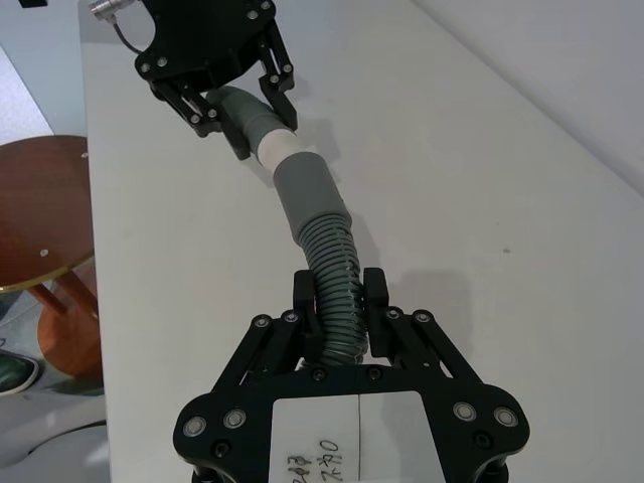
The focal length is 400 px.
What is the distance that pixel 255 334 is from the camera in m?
0.147

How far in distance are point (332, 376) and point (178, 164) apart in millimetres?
341

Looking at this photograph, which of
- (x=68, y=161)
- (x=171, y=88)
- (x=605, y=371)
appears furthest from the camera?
(x=68, y=161)

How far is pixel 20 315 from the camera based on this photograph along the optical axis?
0.928 metres

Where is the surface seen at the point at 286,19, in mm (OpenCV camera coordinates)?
(-52, -307, 544)

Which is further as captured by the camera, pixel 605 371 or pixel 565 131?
pixel 565 131

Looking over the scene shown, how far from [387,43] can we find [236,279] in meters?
0.358

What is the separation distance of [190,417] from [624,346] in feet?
0.944

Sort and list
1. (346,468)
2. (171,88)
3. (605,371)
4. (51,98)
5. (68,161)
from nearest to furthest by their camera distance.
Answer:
1. (346,468)
2. (171,88)
3. (605,371)
4. (68,161)
5. (51,98)

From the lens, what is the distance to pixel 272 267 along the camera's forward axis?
32.5 centimetres

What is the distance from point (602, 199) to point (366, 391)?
32.5 cm

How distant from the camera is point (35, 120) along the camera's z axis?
1.128 meters

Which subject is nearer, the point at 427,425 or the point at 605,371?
the point at 427,425

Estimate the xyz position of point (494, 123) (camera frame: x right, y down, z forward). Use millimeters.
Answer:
(172, -119, 396)

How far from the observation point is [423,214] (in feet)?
1.120

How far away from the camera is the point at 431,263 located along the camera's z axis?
1.033ft

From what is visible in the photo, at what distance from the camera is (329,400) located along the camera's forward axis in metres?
0.111

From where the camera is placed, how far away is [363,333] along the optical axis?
6.30 inches

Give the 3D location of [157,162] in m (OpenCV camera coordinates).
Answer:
(-0.171, -0.081, 0.405)

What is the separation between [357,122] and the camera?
0.414 meters

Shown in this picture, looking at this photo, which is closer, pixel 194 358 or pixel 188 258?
pixel 194 358

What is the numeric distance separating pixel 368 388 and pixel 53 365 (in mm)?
933

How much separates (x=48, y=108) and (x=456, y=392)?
132.6 cm
